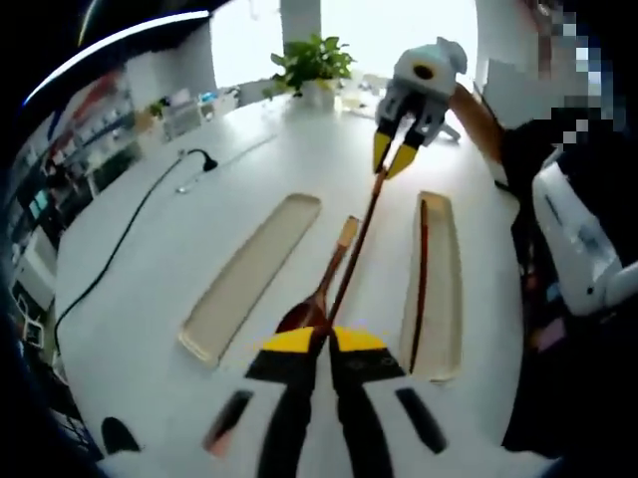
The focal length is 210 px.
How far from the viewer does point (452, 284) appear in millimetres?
194

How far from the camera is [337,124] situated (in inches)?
22.79

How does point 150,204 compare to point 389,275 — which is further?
point 150,204

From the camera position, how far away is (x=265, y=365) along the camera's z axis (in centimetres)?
6.8

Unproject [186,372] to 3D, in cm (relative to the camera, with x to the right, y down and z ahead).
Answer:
(-12.9, 12.6, 13.1)

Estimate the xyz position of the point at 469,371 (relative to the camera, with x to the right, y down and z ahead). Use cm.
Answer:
(13.1, 12.3, 12.7)

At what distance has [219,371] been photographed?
138mm

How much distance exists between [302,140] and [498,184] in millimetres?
493

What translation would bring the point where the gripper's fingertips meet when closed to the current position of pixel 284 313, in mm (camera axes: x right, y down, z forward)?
(-35, 20, 58)

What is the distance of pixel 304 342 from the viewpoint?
0.301 feet

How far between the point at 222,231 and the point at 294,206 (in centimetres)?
10.7

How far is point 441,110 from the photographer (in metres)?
0.197

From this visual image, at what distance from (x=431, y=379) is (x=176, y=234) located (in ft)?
1.191

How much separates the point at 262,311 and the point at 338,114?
2.475ft

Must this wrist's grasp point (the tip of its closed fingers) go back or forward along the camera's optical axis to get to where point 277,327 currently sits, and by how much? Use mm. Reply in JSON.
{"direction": "forward", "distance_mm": 45}

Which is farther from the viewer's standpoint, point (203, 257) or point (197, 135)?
point (197, 135)

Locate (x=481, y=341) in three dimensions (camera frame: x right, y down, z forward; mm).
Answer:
(156, 103, 145)

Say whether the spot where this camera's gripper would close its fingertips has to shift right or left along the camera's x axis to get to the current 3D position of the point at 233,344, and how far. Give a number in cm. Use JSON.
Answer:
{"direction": "left", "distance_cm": 8.0}

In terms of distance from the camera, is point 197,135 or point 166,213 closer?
point 166,213

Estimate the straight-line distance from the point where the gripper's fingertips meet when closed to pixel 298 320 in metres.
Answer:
0.053

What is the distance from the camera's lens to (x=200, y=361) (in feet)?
0.465

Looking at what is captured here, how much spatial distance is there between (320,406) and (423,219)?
0.247 meters

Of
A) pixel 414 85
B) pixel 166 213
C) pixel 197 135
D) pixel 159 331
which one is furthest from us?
pixel 197 135

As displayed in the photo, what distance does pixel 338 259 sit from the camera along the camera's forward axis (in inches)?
8.78

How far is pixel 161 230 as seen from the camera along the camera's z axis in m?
0.269

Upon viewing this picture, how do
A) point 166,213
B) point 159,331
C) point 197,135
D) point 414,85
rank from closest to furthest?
1. point 159,331
2. point 414,85
3. point 166,213
4. point 197,135

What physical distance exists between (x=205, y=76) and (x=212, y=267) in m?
4.615
